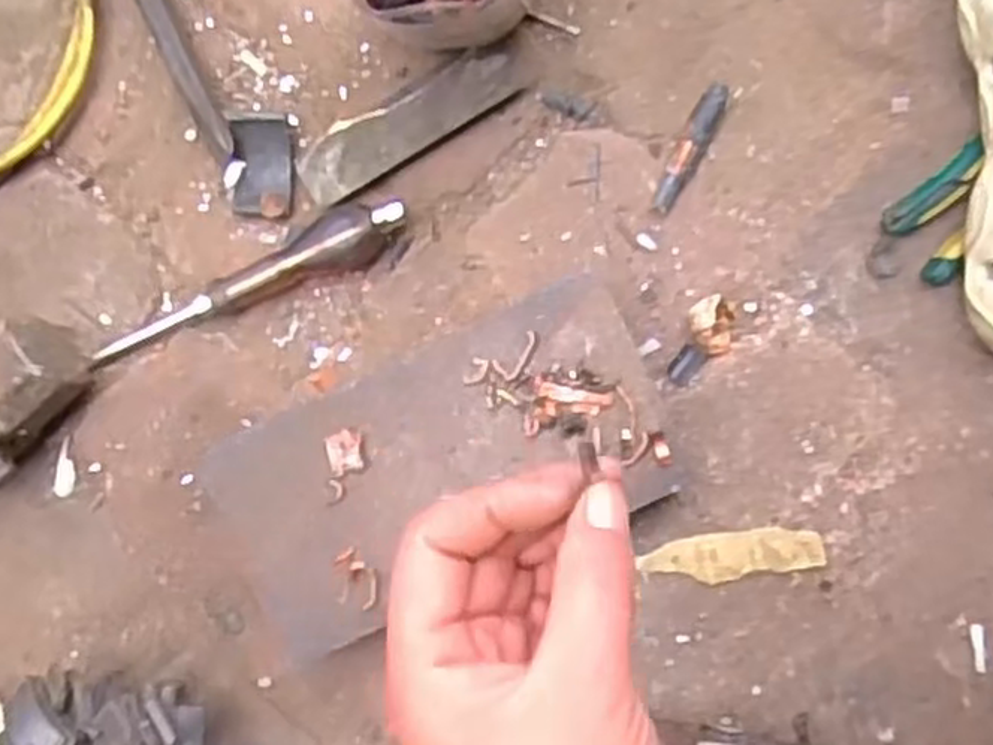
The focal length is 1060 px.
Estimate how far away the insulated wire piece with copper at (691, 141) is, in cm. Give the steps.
Opposite edges: (723, 84), (656, 214)
Real size ≈ 8.0 cm
Size in pixels = √((723 − 656)² + (214 − 84)²) = 146 px
Distance from the camera = focal length × real size ÷ size in pixels = 1060 × 8.0 ÷ 146 = 58.1 cm
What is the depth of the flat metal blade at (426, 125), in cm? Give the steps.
Opposite edges: (301, 185), (515, 54)
Real size ≈ 13.7 cm
Size in pixels = √((515 − 301)² + (185 − 54)²) = 251 px
Distance from the camera = focal length × real size ÷ size in pixels = 1060 × 13.7 ÷ 251 = 57.9 cm
